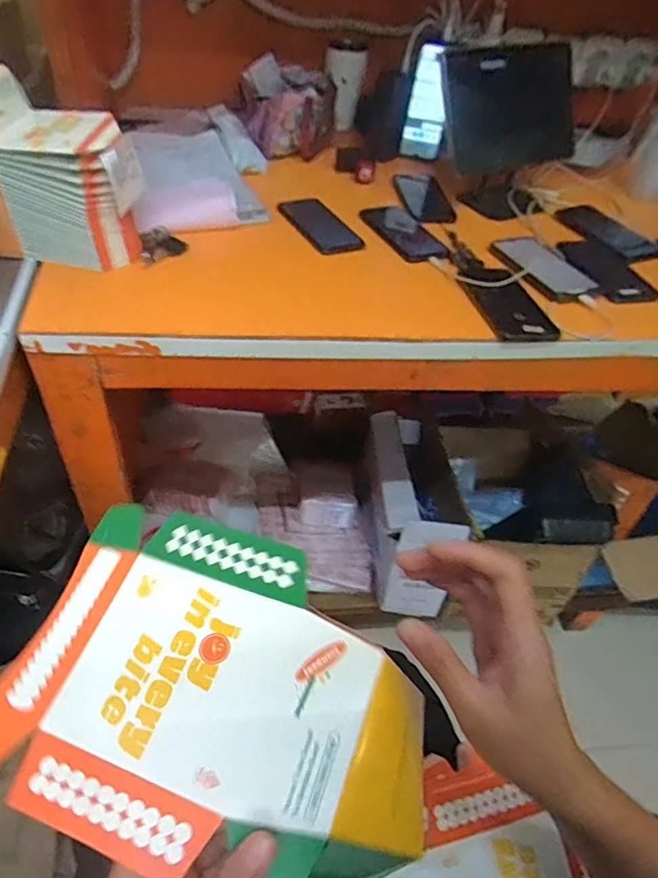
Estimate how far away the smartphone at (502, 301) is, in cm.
70.8
